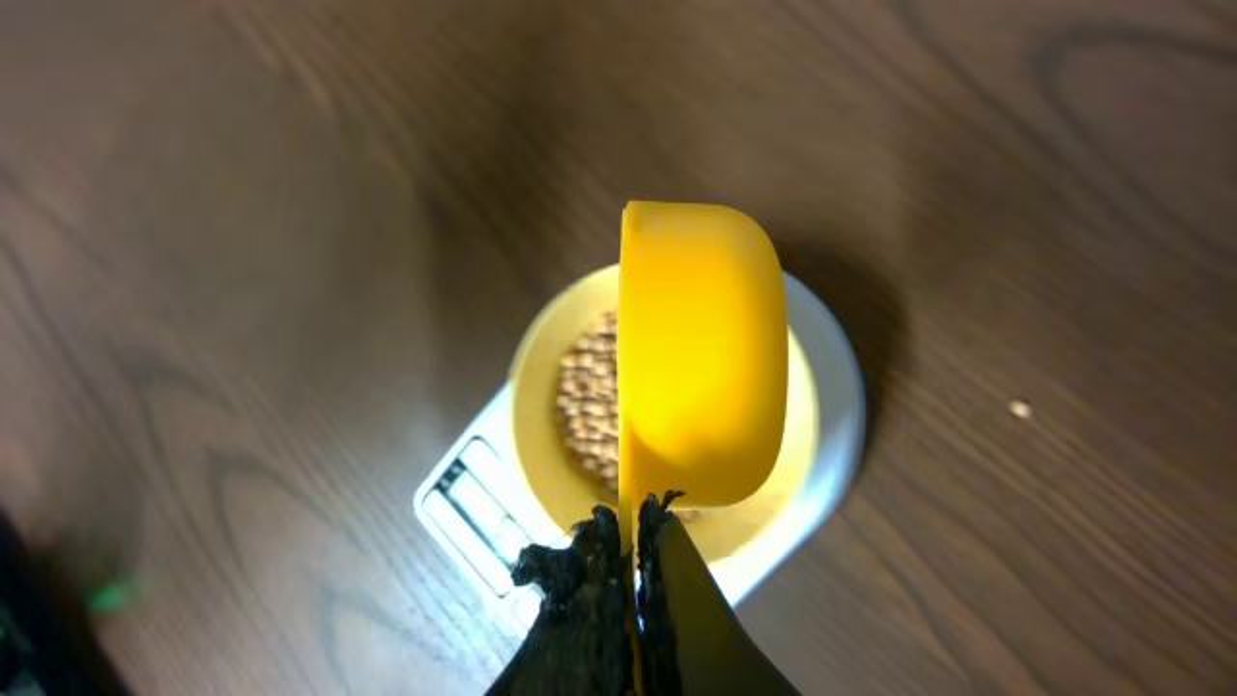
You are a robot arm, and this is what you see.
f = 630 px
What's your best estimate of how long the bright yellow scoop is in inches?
2.3 inches

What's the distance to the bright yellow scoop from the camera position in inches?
4.4 inches

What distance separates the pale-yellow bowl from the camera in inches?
10.3 inches

